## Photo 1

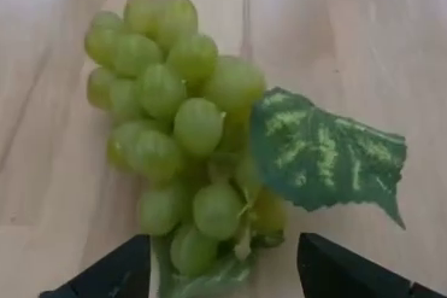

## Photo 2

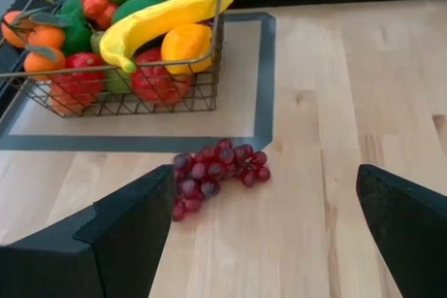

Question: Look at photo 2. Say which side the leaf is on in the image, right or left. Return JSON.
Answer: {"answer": "left"}

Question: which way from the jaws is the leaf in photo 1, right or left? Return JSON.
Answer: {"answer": "right"}

